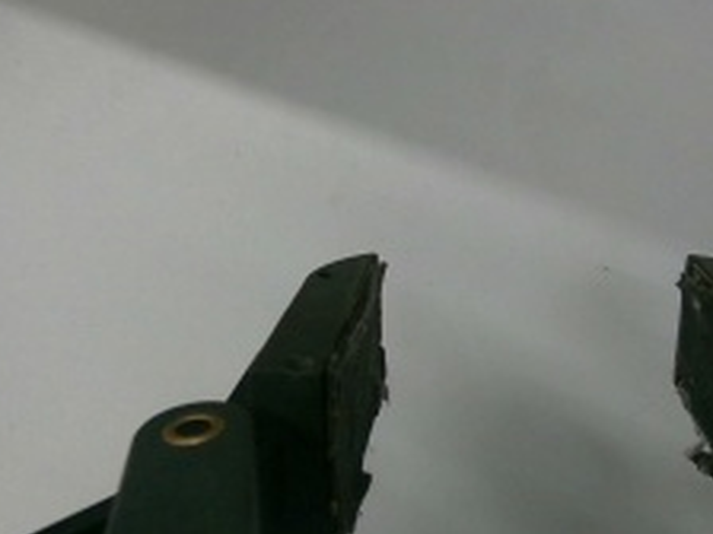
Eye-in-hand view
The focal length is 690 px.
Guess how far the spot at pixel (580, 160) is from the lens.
0.148 meters
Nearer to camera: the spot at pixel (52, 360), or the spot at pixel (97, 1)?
the spot at pixel (52, 360)
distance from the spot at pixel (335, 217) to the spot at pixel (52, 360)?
0.063 meters
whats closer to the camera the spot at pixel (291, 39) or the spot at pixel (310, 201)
the spot at pixel (310, 201)
